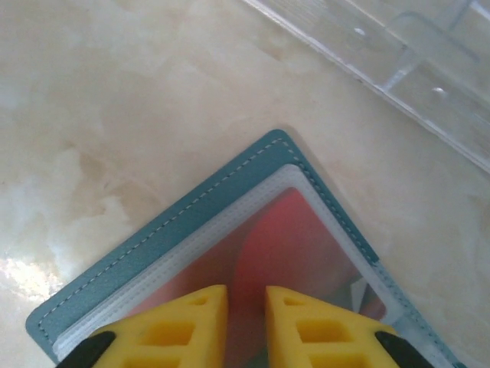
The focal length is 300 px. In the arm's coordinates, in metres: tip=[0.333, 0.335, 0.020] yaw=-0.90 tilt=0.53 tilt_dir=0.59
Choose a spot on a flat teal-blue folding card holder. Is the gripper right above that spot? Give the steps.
Flat teal-blue folding card holder: at (145, 245)
Going straight down, the gripper lands at: (245, 294)
Offset right in the image ~ -0.034 m
Offset up in the image ~ 0.017 m
Image right, in the arm's axes = (cos(yaw), sin(yaw)) = (cos(-0.90), sin(-0.90)) = (0.622, -0.783)
Image up, in the arm's axes = (-sin(yaw), cos(yaw)) = (0.783, 0.622)
Move = offset right * image right + offset up * image up = -0.034 * (0.622, -0.783) + 0.017 * (0.783, 0.622) = (-0.008, 0.037) m
New position = tip + move = (0.333, 0.335) + (-0.008, 0.037) = (0.325, 0.372) m
Length of the move = sqrt((-0.008)**2 + 0.037**2) = 0.038 m
Lined up (within 0.02 m)? 0.038 >= 0.02, so no
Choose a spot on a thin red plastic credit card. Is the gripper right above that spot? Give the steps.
Thin red plastic credit card: at (287, 229)
Going straight down, the gripper lands at: (245, 294)
Offset right in the image ~ 0.015 m
Offset up in the image ~ 0.022 m
Image right, in the arm's axes = (cos(yaw), sin(yaw)) = (cos(-0.90), sin(-0.90)) = (0.622, -0.783)
Image up, in the arm's axes = (-sin(yaw), cos(yaw)) = (0.783, 0.622)
Move = offset right * image right + offset up * image up = 0.015 * (0.622, -0.783) + 0.022 * (0.783, 0.622) = (0.027, 0.002) m
New position = tip + move = (0.333, 0.335) + (0.027, 0.002) = (0.360, 0.337) m
Length of the move = sqrt(0.027**2 + 0.002**2) = 0.027 m
Lined up (within 0.02 m)? 0.027 >= 0.02, so no
